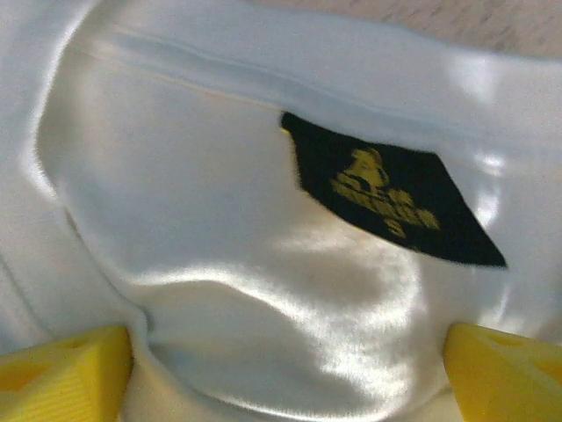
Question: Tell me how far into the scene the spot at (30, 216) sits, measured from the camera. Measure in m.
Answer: Its depth is about 0.093 metres.

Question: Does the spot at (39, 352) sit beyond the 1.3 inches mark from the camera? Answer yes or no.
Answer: Yes

